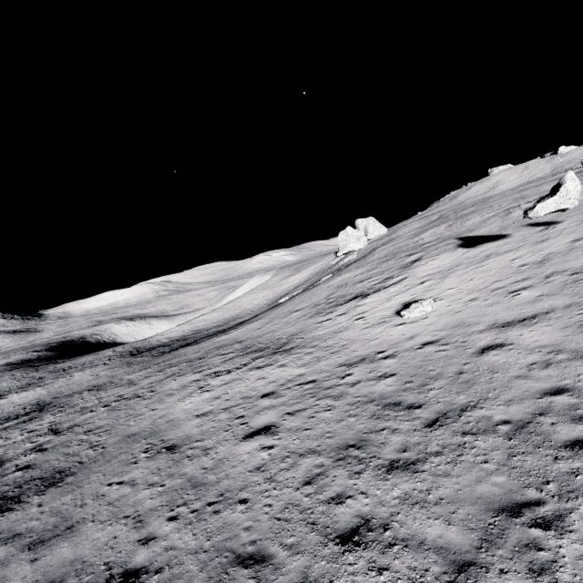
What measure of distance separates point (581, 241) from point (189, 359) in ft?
105

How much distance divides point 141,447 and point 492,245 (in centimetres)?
2705

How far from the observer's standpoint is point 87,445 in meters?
16.7

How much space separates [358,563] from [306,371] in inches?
400

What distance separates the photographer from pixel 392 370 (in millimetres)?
12742

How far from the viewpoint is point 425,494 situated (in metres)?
6.89

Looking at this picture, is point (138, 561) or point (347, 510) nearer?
point (347, 510)

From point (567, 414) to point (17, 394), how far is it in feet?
199

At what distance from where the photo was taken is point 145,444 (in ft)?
47.8

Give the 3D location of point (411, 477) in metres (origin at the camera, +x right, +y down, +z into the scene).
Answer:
(3.06, 4.76, 7.44)

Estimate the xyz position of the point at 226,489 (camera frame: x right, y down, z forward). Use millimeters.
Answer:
(-2110, 6420, 9445)

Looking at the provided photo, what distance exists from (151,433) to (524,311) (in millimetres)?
19171

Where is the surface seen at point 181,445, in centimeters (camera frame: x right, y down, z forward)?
(-497, 699, 1320)

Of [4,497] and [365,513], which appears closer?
[365,513]

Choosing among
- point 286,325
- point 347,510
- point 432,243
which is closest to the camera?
point 347,510

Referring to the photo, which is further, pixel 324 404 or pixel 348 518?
pixel 324 404

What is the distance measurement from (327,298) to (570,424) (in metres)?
22.9

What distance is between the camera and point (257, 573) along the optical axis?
6504mm

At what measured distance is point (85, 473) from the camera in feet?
44.8

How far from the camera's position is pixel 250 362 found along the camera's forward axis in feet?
69.9

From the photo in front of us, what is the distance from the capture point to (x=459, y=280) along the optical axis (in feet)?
63.3

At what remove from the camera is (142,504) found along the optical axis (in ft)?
33.2

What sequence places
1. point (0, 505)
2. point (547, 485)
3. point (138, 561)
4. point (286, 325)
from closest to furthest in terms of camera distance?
point (547, 485) < point (138, 561) < point (0, 505) < point (286, 325)
